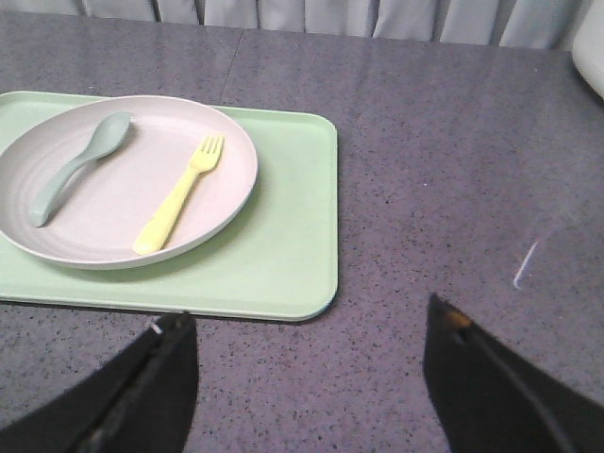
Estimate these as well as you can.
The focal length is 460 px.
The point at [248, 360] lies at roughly 31.8 centimetres from the camera.
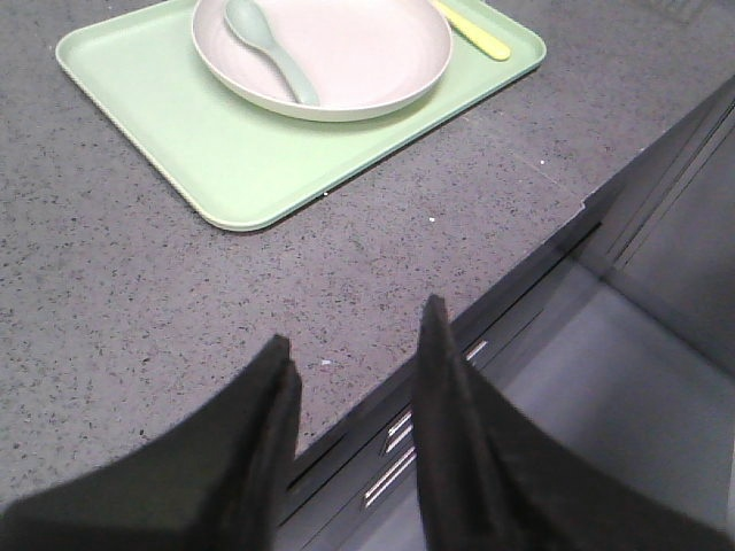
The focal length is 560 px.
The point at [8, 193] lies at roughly 38.7 centimetres from the camera.
